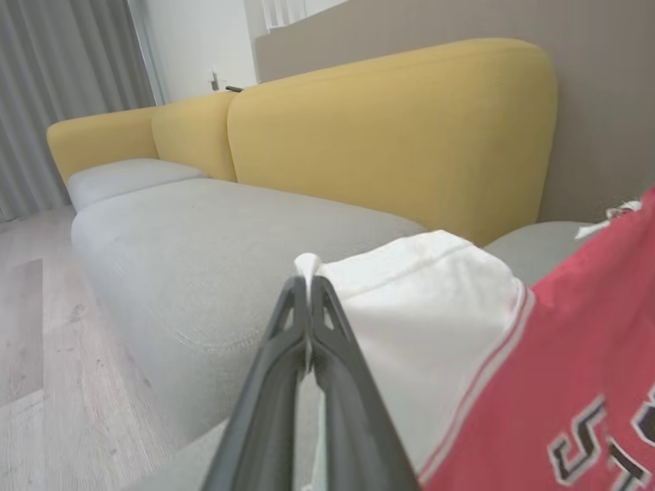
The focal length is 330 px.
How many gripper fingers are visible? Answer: Two
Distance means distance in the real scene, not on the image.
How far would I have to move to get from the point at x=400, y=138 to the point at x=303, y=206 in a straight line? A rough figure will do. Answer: Straight line: 11 inches.
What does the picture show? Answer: A gripper is holding the white part of a red and white garment, in front of a sofa with yellow backrests and grey seats.
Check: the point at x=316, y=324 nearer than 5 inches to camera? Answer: yes
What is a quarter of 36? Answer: A quarter of 36 is 9.
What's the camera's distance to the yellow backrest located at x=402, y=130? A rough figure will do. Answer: The depth is 29 inches.
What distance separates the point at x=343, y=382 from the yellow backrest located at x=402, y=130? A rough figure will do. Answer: Around 29 inches.
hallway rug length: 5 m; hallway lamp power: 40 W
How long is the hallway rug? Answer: The hallway rug is 5 m long.
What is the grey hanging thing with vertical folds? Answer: A curtain
